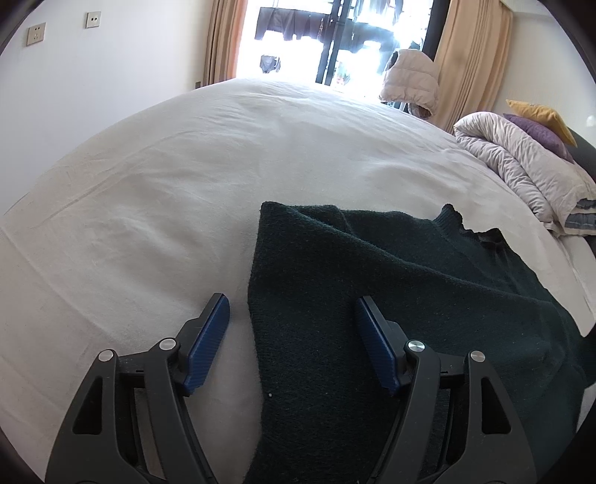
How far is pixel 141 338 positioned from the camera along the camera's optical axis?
9.0cm

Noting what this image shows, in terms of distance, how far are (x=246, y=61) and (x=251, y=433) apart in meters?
3.43

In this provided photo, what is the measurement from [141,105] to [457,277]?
163.2 centimetres

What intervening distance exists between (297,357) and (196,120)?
0.34m

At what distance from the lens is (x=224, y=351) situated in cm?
9.3

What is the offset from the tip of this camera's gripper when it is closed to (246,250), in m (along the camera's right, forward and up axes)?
(-0.030, 0.013, 0.027)

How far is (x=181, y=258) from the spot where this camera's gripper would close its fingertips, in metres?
0.07

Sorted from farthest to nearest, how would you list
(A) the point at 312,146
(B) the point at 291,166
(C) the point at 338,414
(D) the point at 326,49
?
(D) the point at 326,49 > (A) the point at 312,146 > (B) the point at 291,166 > (C) the point at 338,414

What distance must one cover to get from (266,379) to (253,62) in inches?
137.69

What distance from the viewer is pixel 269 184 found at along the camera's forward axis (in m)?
0.21

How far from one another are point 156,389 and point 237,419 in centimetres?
4.3

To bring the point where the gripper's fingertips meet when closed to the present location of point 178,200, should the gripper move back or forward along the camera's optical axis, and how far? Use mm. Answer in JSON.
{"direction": "forward", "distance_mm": 36}

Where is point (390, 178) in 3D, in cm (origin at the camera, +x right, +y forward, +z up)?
(12.6, 27.7, 7.9)

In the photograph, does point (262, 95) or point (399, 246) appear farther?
point (262, 95)

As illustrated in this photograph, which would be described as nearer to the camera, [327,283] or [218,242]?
[327,283]

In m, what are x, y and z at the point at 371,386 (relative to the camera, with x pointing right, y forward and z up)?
(0.035, 0.084, -0.067)

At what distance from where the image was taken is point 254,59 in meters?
2.44

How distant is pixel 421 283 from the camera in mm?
123

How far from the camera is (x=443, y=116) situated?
1.56 metres

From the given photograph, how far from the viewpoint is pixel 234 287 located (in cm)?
12.2

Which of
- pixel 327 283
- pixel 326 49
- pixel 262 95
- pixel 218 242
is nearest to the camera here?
pixel 327 283

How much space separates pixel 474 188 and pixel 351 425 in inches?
21.17

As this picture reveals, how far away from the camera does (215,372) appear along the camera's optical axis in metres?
0.08

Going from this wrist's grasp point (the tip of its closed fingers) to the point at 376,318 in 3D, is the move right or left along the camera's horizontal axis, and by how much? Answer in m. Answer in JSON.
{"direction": "right", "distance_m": 0.035}

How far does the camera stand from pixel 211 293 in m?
0.12

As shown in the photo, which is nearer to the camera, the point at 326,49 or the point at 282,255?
the point at 282,255

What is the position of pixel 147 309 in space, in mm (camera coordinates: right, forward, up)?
(-80, 102, -39)
